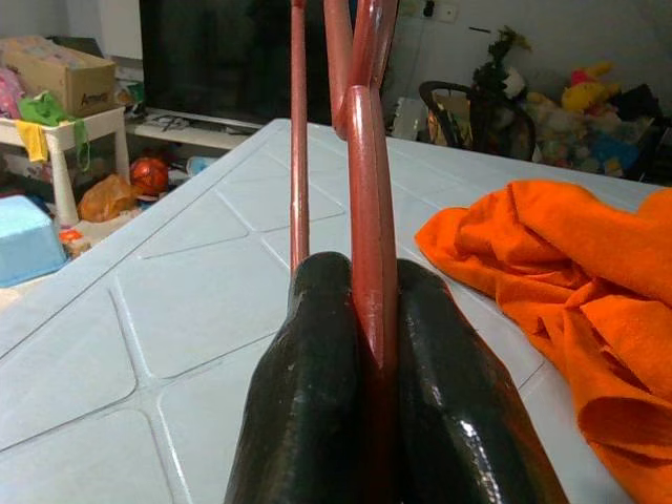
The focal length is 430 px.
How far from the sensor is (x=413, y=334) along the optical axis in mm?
65

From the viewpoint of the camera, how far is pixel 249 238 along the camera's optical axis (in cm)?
34.7

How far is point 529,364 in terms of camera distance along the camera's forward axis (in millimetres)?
259

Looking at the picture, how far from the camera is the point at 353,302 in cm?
7.3

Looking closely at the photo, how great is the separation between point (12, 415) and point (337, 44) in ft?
0.633

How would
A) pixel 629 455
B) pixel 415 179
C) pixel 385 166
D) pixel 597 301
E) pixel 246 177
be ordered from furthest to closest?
pixel 415 179, pixel 246 177, pixel 597 301, pixel 629 455, pixel 385 166

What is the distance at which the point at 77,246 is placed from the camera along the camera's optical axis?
5.197 feet

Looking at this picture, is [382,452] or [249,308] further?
[249,308]

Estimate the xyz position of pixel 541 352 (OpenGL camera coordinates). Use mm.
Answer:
(127, -64, -268)

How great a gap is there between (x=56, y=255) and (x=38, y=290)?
1424mm

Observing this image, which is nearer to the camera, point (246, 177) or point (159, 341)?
point (159, 341)

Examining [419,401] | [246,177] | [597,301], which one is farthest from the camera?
[246,177]

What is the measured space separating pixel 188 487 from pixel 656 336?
230 millimetres

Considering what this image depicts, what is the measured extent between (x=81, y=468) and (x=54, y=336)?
0.084 m

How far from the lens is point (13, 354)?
20.2 cm

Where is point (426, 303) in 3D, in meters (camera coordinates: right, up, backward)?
(0.014, -0.009, -0.070)

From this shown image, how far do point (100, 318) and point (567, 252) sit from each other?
0.929 feet

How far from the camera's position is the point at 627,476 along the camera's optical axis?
0.190 metres

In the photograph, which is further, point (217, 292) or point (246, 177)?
point (246, 177)

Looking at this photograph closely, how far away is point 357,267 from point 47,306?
0.234 m

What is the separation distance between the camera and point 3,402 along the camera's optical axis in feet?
0.589

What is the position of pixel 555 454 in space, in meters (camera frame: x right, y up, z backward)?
(0.102, -0.096, -0.201)

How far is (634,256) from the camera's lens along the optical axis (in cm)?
23.6
